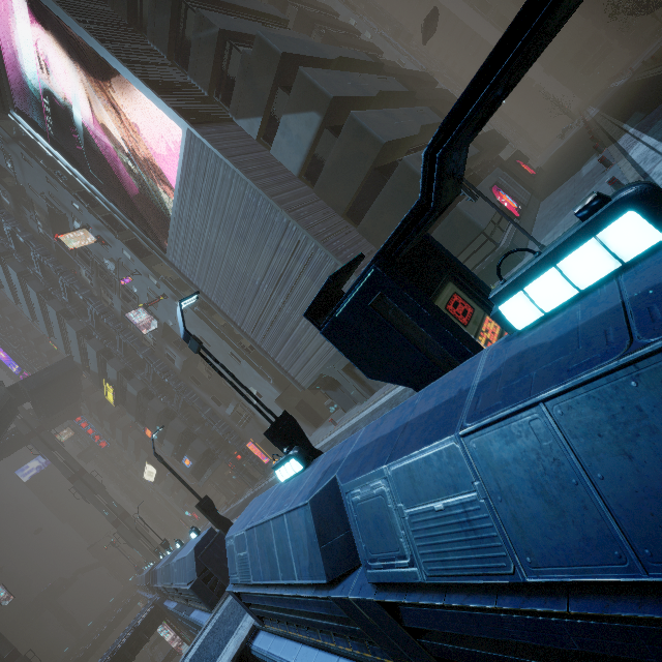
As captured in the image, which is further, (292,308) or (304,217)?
(292,308)

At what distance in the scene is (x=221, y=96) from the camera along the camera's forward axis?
17359 mm

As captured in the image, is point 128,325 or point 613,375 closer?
point 613,375

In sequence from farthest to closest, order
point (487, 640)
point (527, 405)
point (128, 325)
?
point (128, 325), point (487, 640), point (527, 405)

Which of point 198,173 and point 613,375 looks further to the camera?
point 198,173

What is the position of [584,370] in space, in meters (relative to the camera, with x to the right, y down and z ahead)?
(1.39, 0.22, 1.81)

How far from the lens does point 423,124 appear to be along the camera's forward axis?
60.2ft

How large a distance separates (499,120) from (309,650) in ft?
266

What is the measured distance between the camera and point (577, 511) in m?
1.80

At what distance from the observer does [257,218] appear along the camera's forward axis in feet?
51.6

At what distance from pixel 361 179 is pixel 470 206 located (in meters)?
4.97

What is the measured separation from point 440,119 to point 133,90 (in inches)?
1110

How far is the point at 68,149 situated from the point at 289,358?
2140 centimetres

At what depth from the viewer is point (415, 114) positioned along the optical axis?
61.7 ft

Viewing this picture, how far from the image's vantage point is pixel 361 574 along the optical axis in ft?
12.2

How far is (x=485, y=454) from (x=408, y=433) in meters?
1.06

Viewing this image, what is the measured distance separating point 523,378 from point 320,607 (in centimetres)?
437

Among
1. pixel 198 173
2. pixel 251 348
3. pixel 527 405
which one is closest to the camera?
pixel 527 405

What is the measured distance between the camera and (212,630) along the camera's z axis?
10398 millimetres

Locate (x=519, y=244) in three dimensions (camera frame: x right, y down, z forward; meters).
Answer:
(8.17, -3.74, 14.32)

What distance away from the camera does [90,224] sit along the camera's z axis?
27.4m

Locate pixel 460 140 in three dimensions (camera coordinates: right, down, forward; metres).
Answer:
(1.32, -1.95, 3.38)

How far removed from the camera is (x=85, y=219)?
89.9ft
